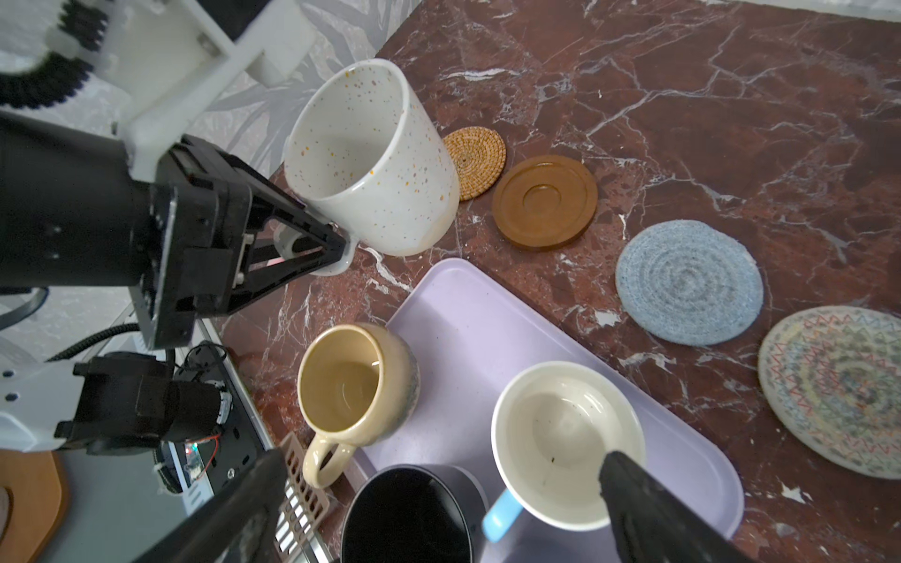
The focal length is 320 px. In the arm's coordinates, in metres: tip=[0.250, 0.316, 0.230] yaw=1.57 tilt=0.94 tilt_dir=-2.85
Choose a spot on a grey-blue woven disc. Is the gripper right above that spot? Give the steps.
Grey-blue woven disc: at (688, 283)
Spot straight below the gripper: (507, 447)
Gap right in the image ~ 0.153 m
Gap up in the image ~ 0.118 m
Image right, in the arm's axes = (cos(yaw), sin(yaw)) = (cos(1.57), sin(1.57)) = (0.001, 1.000)
Image up, in the arm's axes = (-sin(yaw), cos(yaw)) = (-1.000, 0.001)
Move = gap right * image right + gap up * image up = 0.153 * (0.001, 1.000) + 0.118 * (-1.000, 0.001) = (-0.118, 0.153) m
New position = tip + move = (0.250, 0.316) + (-0.118, 0.153) = (0.132, 0.469) m
Length of the move = sqrt((-0.118)**2 + 0.153**2) = 0.193 m
Lined up (within 0.02 m)? 0.193 >= 0.02, so no
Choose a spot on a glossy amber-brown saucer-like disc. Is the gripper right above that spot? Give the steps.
Glossy amber-brown saucer-like disc: at (543, 202)
Spot straight below the gripper: (507, 447)
Gap right in the image ~ 0.046 m
Gap up in the image ~ 0.225 m
Image right, in the arm's axes = (cos(yaw), sin(yaw)) = (cos(1.57), sin(1.57)) = (0.001, 1.000)
Image up, in the arm's axes = (-sin(yaw), cos(yaw)) = (-1.000, 0.001)
Move = gap right * image right + gap up * image up = 0.046 * (0.001, 1.000) + 0.225 * (-1.000, 0.001) = (-0.225, 0.046) m
New position = tip + move = (0.250, 0.316) + (-0.225, 0.046) = (0.025, 0.362) m
Length of the move = sqrt((-0.225)**2 + 0.046**2) = 0.230 m
Lined up (within 0.02 m)? 0.230 >= 0.02, so no
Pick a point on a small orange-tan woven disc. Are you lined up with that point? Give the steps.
Small orange-tan woven disc: at (475, 161)
Spot straight below the gripper: (507, 447)
Gap right in the image ~ -0.026 m
Gap up in the image ~ 0.304 m
Image right, in the arm's axes = (cos(yaw), sin(yaw)) = (cos(1.57), sin(1.57)) = (0.001, 1.000)
Image up, in the arm's axes = (-sin(yaw), cos(yaw)) = (-1.000, 0.001)
Move = gap right * image right + gap up * image up = -0.026 * (0.001, 1.000) + 0.304 * (-1.000, 0.001) = (-0.304, -0.026) m
New position = tip + move = (0.250, 0.316) + (-0.304, -0.026) = (-0.054, 0.290) m
Length of the move = sqrt((-0.304)**2 + (-0.026)**2) = 0.305 m
Lined up (within 0.02 m)? 0.305 >= 0.02, so no
